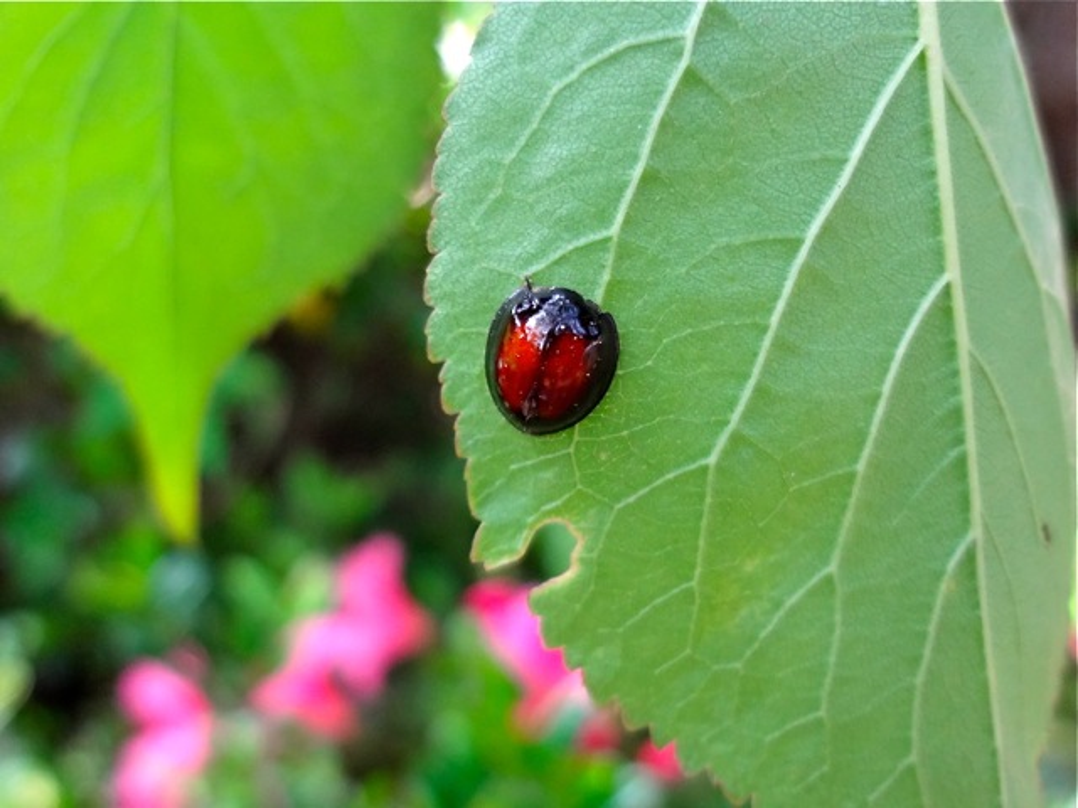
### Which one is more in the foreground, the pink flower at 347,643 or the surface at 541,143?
the surface at 541,143

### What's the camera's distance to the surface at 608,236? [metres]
0.159 m

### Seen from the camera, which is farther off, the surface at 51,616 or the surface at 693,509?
the surface at 51,616

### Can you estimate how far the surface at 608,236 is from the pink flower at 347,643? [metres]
0.160 m

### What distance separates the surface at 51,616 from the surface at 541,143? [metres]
0.246 m

